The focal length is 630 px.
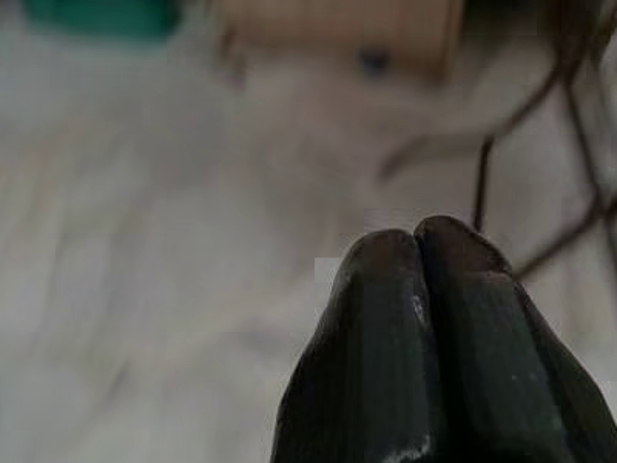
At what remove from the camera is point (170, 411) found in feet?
3.009

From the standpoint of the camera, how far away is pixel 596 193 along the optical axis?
0.649 m

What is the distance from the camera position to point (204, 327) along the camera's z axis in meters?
1.012

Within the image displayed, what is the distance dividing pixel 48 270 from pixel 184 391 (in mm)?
357

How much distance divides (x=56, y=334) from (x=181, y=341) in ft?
0.648

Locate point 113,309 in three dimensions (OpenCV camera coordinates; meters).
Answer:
(-0.313, 0.125, 1.046)

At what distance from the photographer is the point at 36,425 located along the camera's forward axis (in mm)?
920

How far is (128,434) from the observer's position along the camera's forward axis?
2.954 ft

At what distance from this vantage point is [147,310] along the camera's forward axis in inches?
40.92

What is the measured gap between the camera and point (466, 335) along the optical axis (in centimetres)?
6.5

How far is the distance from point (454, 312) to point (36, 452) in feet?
3.144

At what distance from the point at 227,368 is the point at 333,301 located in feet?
2.994

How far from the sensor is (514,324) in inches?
2.57

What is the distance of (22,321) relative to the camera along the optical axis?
103.8 cm

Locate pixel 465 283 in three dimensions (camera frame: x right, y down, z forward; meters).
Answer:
(0.018, 0.006, 0.071)

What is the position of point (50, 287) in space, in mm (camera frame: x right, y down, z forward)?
(-427, 93, 1084)
